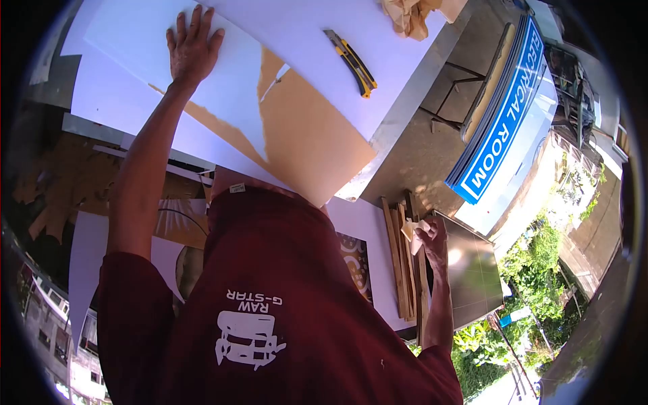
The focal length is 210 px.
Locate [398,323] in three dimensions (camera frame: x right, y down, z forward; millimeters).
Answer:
(504, 728, 1104)

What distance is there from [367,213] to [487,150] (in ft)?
3.52

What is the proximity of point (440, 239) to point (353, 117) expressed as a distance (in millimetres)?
352

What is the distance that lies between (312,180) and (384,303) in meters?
1.02

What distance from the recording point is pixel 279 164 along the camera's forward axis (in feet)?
1.45

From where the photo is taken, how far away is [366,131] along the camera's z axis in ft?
1.45

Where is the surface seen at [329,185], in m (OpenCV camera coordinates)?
(0.026, -0.058, 0.504)

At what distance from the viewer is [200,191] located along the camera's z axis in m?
1.10

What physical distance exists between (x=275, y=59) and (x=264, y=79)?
0.147ft

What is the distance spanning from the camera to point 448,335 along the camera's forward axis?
13.68 inches

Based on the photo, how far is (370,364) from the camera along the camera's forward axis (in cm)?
17.4

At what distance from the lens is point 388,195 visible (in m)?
1.53

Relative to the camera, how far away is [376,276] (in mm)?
1243

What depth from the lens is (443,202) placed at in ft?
5.73

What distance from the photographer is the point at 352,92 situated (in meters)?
0.37

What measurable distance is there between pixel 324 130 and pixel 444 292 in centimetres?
46.6

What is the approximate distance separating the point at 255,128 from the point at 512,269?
561.5 centimetres

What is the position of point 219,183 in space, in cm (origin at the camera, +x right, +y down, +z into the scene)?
(-27.3, -6.9, 51.9)
